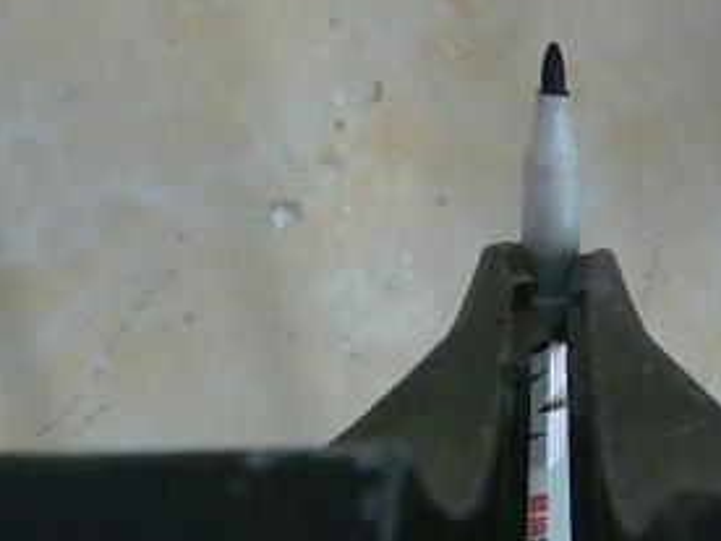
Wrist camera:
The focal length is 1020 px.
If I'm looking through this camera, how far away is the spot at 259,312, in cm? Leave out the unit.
28.7
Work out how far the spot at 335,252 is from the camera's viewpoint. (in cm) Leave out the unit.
29.3
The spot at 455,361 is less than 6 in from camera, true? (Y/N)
Y
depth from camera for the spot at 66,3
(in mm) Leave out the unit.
257
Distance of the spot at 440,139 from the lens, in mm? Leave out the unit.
301
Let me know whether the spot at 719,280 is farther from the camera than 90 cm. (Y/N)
N
